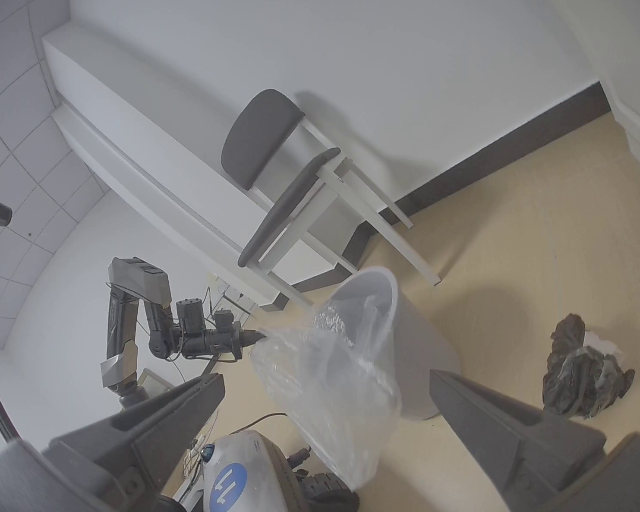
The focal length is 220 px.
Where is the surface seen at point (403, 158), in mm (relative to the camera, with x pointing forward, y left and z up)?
(756, -304, 359)

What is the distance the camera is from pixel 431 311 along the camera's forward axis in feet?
1.659

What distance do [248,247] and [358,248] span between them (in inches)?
25.82

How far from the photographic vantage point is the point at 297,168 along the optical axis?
3.424 feet

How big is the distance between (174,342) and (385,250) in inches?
32.11

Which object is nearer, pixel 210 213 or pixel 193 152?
pixel 193 152

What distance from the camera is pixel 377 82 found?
1.924ft

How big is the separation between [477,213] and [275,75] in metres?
0.853

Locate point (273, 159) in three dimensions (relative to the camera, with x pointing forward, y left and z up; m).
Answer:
(1.016, 0.223, 0.462)

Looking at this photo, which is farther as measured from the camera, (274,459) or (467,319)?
(467,319)

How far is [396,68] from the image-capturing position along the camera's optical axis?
0.526 m

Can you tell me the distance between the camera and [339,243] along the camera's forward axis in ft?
3.489

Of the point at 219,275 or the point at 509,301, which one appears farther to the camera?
the point at 219,275

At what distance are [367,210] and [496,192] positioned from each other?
0.432m

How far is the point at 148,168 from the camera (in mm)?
1208

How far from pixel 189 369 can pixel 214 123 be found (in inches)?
118.86

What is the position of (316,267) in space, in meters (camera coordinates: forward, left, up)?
(1.118, 0.019, -0.055)

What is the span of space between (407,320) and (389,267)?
55.9cm

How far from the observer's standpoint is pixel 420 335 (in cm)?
28.6

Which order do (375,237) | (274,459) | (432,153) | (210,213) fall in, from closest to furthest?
(274,459)
(432,153)
(375,237)
(210,213)

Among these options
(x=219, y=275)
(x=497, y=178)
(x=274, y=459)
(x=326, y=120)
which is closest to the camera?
(x=274, y=459)

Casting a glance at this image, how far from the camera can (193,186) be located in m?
1.097

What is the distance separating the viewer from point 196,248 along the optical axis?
149.4 cm
